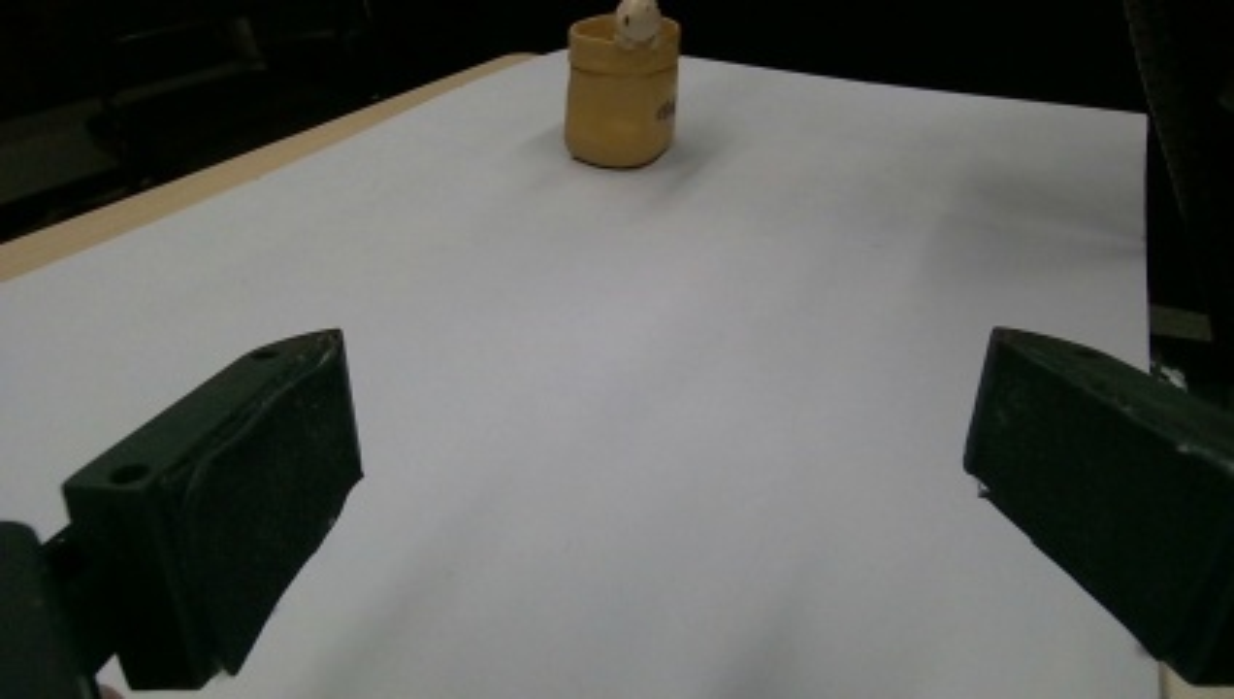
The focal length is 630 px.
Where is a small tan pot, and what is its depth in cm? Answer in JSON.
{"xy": [624, 91], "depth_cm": 39.1}
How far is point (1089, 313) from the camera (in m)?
0.294
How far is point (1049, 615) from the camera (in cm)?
18.1
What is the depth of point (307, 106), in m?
1.181
